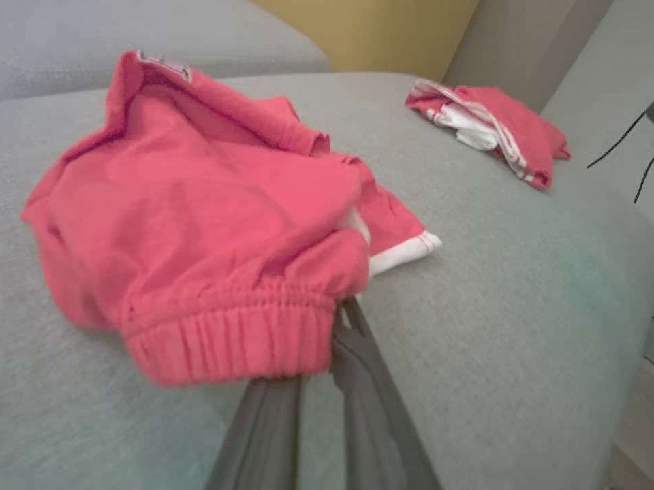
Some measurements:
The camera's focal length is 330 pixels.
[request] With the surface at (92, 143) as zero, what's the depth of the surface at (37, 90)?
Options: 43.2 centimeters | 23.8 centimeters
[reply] 23.8 centimeters
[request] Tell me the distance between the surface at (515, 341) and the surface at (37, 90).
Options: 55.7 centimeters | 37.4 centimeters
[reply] 55.7 centimeters
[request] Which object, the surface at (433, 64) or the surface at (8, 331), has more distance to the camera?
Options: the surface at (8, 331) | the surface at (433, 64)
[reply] the surface at (433, 64)
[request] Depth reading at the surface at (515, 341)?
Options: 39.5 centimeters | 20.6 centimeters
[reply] 20.6 centimeters
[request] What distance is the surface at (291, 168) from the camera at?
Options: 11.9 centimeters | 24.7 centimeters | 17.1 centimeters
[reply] 17.1 centimeters
